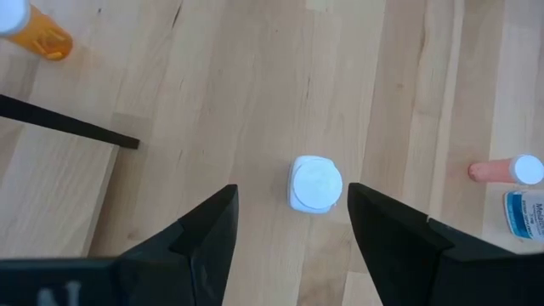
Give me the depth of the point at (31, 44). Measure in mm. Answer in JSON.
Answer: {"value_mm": 274}
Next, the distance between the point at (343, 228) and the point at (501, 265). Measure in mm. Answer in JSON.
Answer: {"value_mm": 263}
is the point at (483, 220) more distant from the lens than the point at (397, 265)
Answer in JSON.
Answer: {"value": true}
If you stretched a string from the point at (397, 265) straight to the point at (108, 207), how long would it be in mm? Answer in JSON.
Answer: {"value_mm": 305}
